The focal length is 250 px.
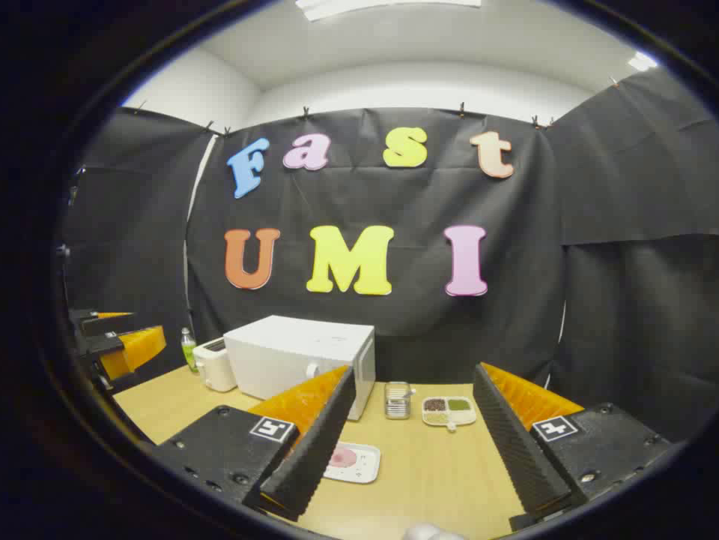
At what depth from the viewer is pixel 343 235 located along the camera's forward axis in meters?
1.008

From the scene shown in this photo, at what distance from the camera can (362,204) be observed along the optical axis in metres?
0.987

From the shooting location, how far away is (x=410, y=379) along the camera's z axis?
3.062ft

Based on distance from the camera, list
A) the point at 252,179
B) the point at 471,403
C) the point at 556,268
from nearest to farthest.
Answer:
1. the point at 471,403
2. the point at 556,268
3. the point at 252,179

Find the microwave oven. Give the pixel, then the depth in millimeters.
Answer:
(298, 358), 573 millimeters

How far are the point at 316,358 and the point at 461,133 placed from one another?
1.159 metres

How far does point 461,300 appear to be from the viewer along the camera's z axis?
874 mm

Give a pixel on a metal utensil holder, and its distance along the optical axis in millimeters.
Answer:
[397, 400], 626 millimeters

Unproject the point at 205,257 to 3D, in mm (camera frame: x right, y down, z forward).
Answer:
(-707, -68, 921)

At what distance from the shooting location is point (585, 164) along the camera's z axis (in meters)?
0.515

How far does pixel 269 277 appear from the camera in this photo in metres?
1.059

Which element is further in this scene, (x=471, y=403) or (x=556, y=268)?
(x=556, y=268)

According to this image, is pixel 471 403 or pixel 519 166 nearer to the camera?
pixel 471 403

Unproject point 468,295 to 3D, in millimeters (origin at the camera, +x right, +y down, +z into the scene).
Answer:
(427, 112, 867)

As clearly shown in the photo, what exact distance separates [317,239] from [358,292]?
31.3 cm

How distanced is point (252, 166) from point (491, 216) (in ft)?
3.723

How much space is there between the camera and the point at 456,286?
0.879 meters

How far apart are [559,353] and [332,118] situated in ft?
5.514

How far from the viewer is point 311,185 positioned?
1028 mm
